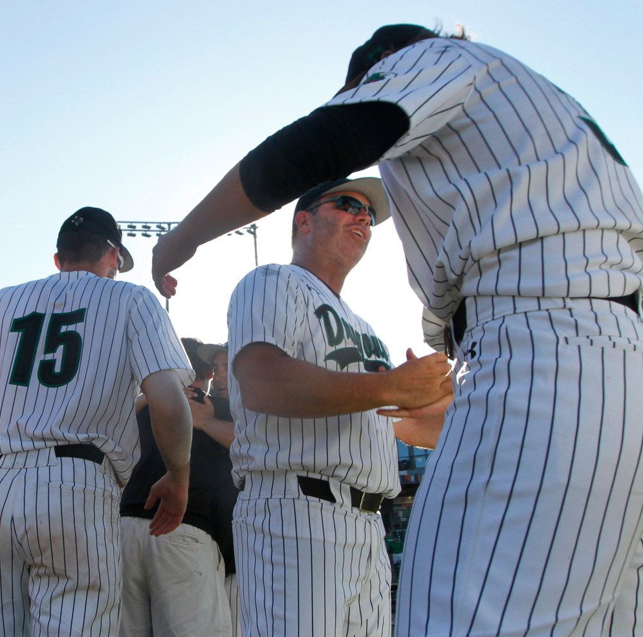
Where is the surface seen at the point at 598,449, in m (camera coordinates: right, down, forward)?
(0.49, 0.23, 1.38)

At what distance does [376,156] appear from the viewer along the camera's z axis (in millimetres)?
1635

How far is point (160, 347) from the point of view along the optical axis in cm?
348

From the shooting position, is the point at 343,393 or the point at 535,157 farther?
the point at 343,393

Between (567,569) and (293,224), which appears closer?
(567,569)

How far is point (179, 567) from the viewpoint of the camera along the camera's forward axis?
437cm

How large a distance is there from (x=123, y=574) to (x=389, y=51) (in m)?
3.48

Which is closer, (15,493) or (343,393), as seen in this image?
(343,393)

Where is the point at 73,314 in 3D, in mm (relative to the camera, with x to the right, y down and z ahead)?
(-1119, -19, 3501)

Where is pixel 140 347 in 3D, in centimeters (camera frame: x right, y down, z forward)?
(-81, 13, 348)

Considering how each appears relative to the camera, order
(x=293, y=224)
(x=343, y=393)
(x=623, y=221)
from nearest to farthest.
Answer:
(x=623, y=221)
(x=343, y=393)
(x=293, y=224)

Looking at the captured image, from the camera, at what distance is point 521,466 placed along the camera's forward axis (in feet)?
4.56

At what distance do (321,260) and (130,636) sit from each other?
2.42 metres

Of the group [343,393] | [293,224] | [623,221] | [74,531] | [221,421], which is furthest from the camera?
[221,421]

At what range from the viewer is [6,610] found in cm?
303

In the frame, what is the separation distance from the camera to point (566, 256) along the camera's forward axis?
1.55 m

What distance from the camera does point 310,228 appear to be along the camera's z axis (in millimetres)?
3529

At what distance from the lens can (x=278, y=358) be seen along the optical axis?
275cm

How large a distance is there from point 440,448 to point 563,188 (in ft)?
1.98

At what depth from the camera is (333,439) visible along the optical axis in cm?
275

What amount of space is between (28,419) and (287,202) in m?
2.04

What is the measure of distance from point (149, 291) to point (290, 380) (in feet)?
4.39

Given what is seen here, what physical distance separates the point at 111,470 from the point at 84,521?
290 millimetres
